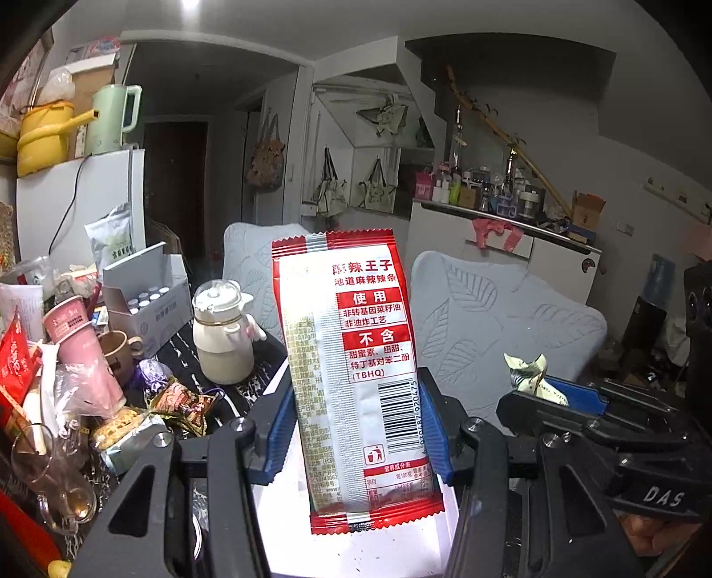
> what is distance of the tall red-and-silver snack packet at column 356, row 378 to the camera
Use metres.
The range from the camera to the tall red-and-silver snack packet at column 356, row 378 is 0.101 m.
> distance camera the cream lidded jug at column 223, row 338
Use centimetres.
The cream lidded jug at column 223, row 338 has a depth from the camera of 36.3 cm.
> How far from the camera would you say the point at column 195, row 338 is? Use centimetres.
The distance between the lens and the point at column 195, row 338 is 36.7 cm.
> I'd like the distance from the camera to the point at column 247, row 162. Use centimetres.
The camera sees the point at column 247, row 162 at a depth of 251.3 cm.
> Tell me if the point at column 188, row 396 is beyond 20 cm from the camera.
Yes.
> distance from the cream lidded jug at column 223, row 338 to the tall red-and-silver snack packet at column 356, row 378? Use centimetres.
Between the cream lidded jug at column 223, row 338 and the tall red-and-silver snack packet at column 356, row 378, the distance is 32.6 cm.
